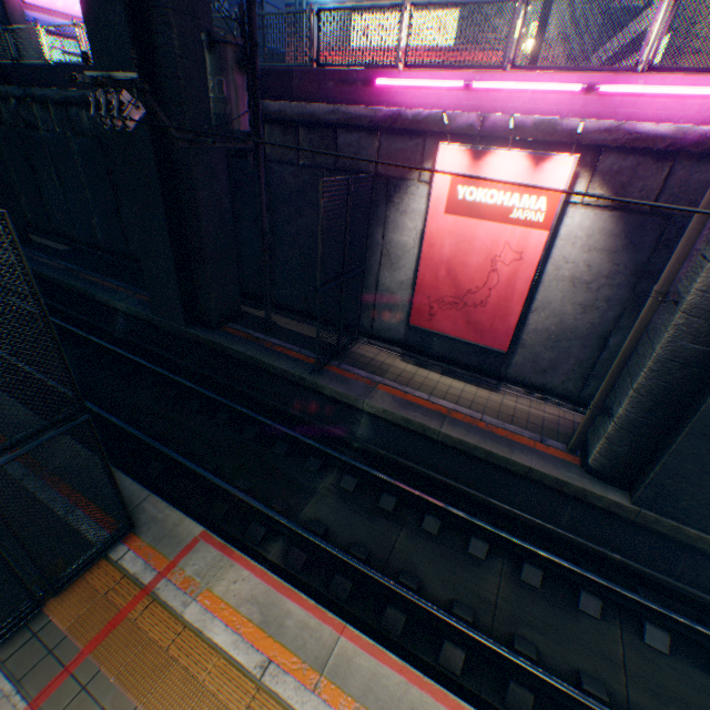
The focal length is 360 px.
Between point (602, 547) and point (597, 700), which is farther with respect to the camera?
point (602, 547)

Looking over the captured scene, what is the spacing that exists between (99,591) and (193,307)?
27.2ft

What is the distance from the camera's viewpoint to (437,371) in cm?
1047

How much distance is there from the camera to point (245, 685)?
426cm

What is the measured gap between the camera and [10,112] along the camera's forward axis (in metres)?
15.4

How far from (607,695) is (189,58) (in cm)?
1462

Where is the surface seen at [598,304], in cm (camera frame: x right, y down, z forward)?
(558, -116, 814)

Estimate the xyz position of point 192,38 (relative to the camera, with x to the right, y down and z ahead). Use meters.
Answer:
(-3.75, -7.30, 8.19)

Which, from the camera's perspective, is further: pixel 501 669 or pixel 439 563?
pixel 439 563

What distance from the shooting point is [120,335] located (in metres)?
13.0

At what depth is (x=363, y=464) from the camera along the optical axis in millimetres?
8672

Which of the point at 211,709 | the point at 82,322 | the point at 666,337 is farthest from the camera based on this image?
the point at 82,322

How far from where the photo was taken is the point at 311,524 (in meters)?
7.24

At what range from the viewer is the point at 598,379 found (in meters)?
8.82

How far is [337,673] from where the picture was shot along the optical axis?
4.43 m

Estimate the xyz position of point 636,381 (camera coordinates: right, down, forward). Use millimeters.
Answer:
(5174, 480, 6531)

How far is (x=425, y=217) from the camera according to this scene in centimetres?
911

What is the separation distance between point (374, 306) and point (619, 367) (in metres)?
6.37

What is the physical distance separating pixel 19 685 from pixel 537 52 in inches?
535

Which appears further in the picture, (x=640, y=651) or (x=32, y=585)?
(x=640, y=651)

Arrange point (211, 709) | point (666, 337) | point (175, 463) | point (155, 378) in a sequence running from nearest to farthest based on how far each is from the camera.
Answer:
1. point (211, 709)
2. point (666, 337)
3. point (175, 463)
4. point (155, 378)

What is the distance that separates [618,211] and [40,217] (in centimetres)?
2438

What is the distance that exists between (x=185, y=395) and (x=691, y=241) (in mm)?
11827
